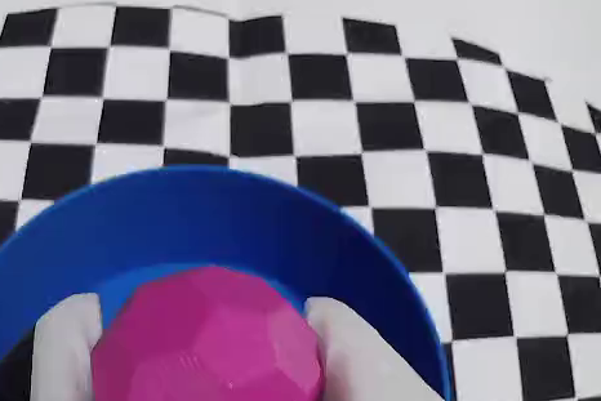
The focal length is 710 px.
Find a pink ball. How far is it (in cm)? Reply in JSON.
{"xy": [206, 362], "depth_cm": 9.3}
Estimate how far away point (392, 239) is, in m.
0.196
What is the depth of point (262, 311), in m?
0.102
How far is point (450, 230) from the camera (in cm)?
20.0
